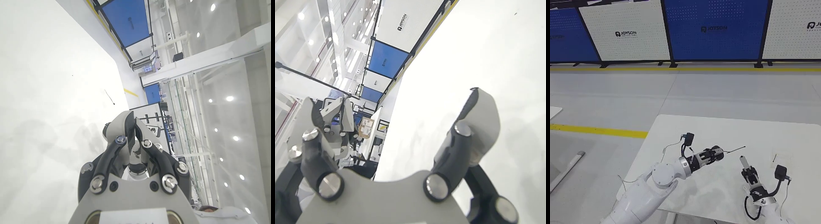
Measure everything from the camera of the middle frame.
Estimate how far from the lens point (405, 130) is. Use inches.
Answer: 17.9 inches
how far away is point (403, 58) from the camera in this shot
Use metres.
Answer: 3.246 metres
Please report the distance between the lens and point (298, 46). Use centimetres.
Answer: 387.0 centimetres
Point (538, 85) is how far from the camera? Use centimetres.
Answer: 15.3 centimetres
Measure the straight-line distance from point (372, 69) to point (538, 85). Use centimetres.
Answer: 403.4 centimetres
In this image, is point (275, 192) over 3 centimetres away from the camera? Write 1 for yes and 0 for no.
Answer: 1
